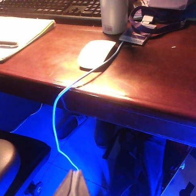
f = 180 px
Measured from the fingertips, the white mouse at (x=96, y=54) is 317 millimeters away.
